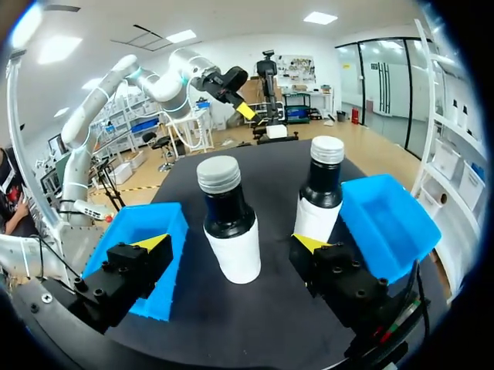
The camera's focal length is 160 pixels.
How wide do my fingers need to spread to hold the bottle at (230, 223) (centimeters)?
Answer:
5.7 cm
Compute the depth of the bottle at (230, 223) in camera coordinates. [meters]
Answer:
0.157 m
